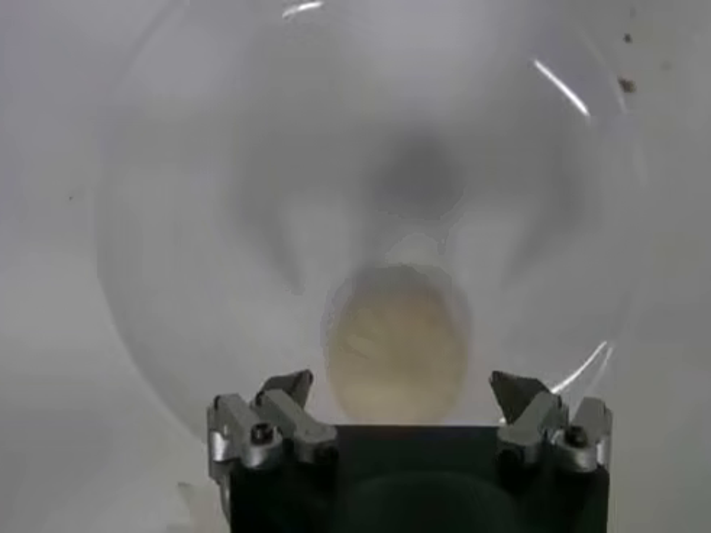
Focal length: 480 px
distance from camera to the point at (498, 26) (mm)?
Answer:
262 millimeters
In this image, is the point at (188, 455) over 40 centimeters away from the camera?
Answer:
No
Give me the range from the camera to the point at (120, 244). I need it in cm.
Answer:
27.9 centimeters
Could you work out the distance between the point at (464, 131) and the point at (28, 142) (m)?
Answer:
0.251 meters
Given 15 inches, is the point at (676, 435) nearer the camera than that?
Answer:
Yes
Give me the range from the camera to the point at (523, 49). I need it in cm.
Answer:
26.3 centimeters
